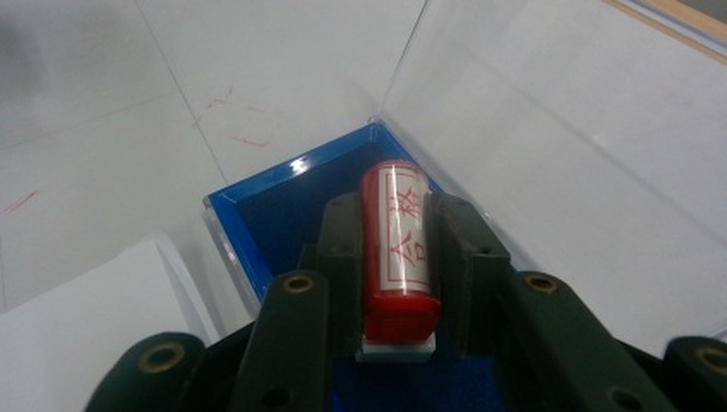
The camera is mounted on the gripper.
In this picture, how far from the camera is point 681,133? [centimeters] Approx. 19.9 centimetres
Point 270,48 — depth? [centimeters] Approx. 23.4 centimetres
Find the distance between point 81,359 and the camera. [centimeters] Approx. 12.1 centimetres
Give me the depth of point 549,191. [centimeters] Approx. 17.4 centimetres
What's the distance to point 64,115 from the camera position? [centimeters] Approx. 19.7 centimetres
